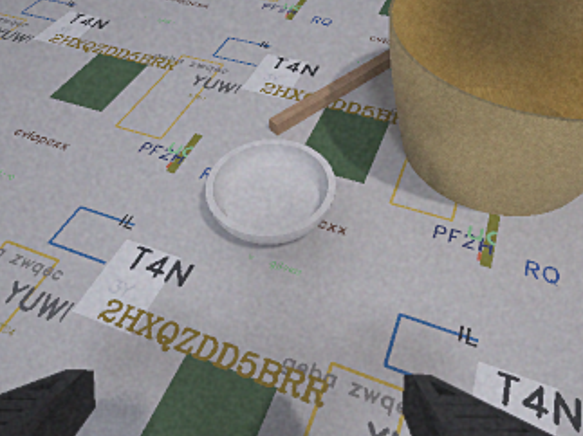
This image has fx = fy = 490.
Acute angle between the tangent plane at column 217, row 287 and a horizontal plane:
0°
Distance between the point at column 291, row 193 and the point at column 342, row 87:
99mm
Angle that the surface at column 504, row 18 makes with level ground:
77°
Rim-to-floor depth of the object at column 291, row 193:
14mm
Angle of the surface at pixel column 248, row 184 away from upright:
89°
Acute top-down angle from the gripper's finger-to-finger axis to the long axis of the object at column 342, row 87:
42°
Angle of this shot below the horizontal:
52°
